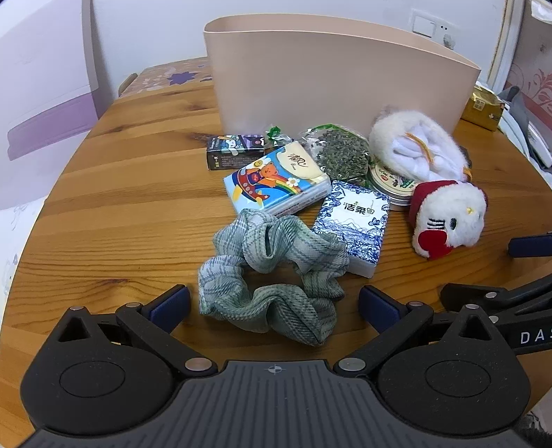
**Question:** Hey, which is nearer the camera, the white cat plush at (448, 216) or the gold pack at (483, 106)? Reply in plain English.
**Answer:** Of the two, the white cat plush at (448, 216) and the gold pack at (483, 106), the one nearest the camera is the white cat plush.

**Question:** Let me know the depth of the surface at (310, 244). A rough figure will do. Reply in plain English.
**Answer:** The camera sees the surface at (310, 244) at a depth of 12 centimeters.

**Question:** Give me the range from the camera to the beige bin at (332, 78). A rough figure will do. Reply in plain English.
**Answer:** From the lens, the beige bin at (332, 78) is about 18 centimeters away.

**Question:** How far is it from the small dark box at (235, 150) over to the beige bin at (332, 78)? A rough figure will do. Reply in plain English.
**Answer:** The distance of the small dark box at (235, 150) from the beige bin at (332, 78) is about 10 centimeters.

**Question:** Tell me how far into the scene the blue-white tissue pack at (353, 221) sits, measured from the camera. A rough figure will do. Reply in plain English.
**Answer:** From the lens, the blue-white tissue pack at (353, 221) is about 16 centimeters away.

**Question:** Which is more close to camera, the cartoon tissue pack at (277, 179) or the small dark box at (235, 150)? Reply in plain English.
**Answer:** Comparing the cartoon tissue pack at (277, 179) with the small dark box at (235, 150), the nearer to the camera is the cartoon tissue pack.

**Question:** which one is more distant the white fluffy pouch at (416, 144) or the surface at (89, 323)
Reply in plain English.
**Answer:** Of the white fluffy pouch at (416, 144) and the surface at (89, 323), the one farther from the camera is the white fluffy pouch at (416, 144).

**Question:** Can you estimate how far the white cat plush at (448, 216) is from the cartoon tissue pack at (277, 179)? A rough figure will do. Reply in plain English.
**Answer:** The direct distance between the cartoon tissue pack at (277, 179) and the white cat plush at (448, 216) works out to 12 centimeters.

